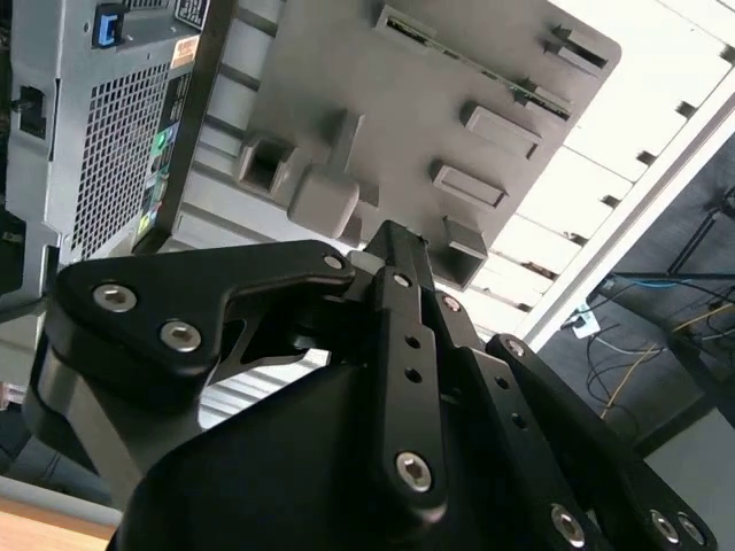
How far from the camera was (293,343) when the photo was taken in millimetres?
114

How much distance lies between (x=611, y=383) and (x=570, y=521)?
5.597 feet

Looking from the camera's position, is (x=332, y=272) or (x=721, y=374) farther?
(x=721, y=374)

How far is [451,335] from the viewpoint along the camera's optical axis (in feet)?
0.376

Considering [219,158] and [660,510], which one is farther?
[219,158]

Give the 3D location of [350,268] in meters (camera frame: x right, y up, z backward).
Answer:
(-0.004, 0.001, -0.121)

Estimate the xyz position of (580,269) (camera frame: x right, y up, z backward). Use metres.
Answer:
(0.189, 0.002, -0.399)

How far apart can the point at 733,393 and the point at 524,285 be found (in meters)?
1.141

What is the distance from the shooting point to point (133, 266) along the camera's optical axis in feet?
0.271

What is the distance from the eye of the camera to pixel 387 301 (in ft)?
0.367

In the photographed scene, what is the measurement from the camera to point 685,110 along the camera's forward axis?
12.96 inches

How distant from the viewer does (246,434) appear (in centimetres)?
6.7

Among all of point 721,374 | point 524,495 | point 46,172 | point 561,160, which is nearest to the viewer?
point 524,495

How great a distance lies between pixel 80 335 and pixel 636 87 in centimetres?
37.3

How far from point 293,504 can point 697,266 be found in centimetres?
155.1

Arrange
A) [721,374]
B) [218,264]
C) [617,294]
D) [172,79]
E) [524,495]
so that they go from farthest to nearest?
[721,374] → [617,294] → [172,79] → [218,264] → [524,495]

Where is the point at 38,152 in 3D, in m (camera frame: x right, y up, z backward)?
(-0.135, 0.049, -0.185)

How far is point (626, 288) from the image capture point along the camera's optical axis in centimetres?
130.2

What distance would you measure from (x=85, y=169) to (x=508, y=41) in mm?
266

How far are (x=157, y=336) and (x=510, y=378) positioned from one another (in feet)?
0.238

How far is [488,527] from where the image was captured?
2.73 inches

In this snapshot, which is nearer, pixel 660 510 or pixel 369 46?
pixel 660 510

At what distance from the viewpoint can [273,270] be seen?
10.2 centimetres
